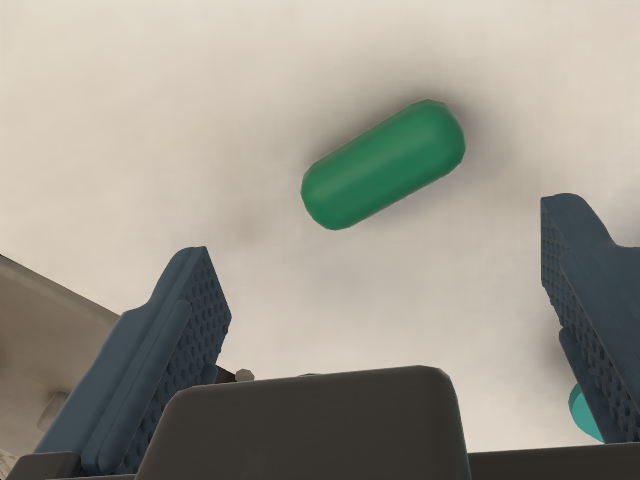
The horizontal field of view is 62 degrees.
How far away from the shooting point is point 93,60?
0.531ft

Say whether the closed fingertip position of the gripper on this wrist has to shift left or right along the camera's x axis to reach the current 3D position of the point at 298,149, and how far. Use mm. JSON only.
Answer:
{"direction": "left", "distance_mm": 22}

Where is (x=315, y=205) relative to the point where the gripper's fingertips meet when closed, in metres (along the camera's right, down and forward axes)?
(-0.017, -0.017, 0.000)

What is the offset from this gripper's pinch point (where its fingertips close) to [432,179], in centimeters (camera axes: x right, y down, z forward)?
(1.7, -2.4, -0.6)

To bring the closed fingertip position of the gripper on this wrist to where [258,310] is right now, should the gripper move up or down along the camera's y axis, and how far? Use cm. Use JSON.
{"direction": "down", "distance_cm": 2.1}

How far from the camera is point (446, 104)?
15.9cm

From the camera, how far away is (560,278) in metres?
0.130

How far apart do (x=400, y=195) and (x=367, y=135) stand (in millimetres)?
20

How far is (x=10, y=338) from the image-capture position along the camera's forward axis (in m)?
1.385

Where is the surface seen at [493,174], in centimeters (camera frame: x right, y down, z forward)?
(5.5, -2.1, 16.9)

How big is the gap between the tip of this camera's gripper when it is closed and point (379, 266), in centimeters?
3.4

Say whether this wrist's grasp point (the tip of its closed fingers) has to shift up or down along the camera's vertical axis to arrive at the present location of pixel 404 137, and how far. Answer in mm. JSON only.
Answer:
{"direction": "up", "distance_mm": 35}

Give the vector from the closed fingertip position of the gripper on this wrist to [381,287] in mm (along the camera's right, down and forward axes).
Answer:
(7, 11, 38)

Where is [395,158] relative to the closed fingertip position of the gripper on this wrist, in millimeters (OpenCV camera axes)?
(6, -29, -11)

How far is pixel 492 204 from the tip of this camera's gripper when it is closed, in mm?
49

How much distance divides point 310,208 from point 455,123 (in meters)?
0.048

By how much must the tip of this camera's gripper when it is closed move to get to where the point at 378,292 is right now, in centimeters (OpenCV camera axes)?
(0.6, 1.3, 4.0)

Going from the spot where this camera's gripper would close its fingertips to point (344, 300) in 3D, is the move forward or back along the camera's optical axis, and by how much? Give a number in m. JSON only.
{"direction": "forward", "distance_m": 0.043}

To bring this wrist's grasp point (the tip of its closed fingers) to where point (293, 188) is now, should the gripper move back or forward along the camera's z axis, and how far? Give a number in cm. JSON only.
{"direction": "forward", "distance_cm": 2.1}

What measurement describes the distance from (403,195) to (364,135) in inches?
0.82
